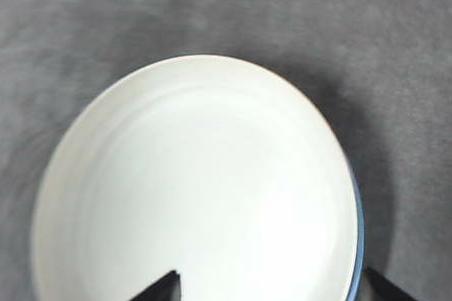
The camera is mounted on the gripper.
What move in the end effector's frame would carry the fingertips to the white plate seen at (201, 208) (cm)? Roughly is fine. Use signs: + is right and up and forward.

[-4, -5, 15]

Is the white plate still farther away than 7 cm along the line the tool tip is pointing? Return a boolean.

True

